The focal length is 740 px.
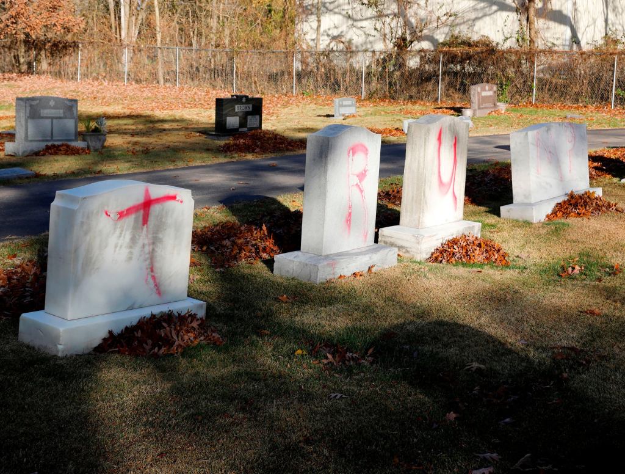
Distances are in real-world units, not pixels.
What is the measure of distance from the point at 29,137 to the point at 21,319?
41.8 feet

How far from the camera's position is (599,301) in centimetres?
698

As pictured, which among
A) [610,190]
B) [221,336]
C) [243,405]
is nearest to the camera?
[243,405]

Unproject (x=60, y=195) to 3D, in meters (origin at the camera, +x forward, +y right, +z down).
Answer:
(5.42, -1.84, -0.30)

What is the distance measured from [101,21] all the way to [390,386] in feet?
171

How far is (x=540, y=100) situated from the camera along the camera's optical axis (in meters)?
32.1

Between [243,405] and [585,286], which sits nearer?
[243,405]

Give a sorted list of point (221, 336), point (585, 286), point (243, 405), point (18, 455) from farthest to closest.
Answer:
point (585, 286)
point (221, 336)
point (243, 405)
point (18, 455)

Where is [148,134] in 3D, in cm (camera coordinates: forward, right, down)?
(2214, -488, -304)

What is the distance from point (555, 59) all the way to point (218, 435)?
30941 millimetres

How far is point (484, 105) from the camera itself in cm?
2817

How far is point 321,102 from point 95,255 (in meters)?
29.1

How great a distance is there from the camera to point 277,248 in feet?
28.6

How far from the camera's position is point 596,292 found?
23.9 ft

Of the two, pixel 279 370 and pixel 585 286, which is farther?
pixel 585 286

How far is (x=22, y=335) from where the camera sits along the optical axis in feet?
18.4

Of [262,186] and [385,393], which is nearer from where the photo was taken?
[385,393]

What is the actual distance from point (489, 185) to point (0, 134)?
14.1 meters

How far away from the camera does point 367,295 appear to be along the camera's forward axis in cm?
713

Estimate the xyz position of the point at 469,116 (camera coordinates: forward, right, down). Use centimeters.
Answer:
(2666, 561, -430)

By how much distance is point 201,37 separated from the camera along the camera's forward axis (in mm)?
49906

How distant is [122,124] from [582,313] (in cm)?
2078

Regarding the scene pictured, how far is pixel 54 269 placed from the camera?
18.0ft
